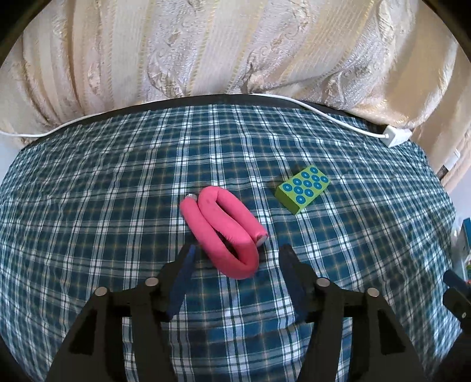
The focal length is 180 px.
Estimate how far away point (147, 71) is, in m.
0.23
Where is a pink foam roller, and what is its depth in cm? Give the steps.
Position in the image: (223, 231)
Endpoints: (202, 247), (252, 214)
Size in pixels = sqrt((252 - 202)**2 + (247 - 214)**2) = 60 px
True size ~ 4.6 cm
Depth = focal length * true size / size in pixels = 180 * 4.6 / 60 = 13.8 cm
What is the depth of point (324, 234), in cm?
15.3
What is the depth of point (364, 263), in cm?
13.6
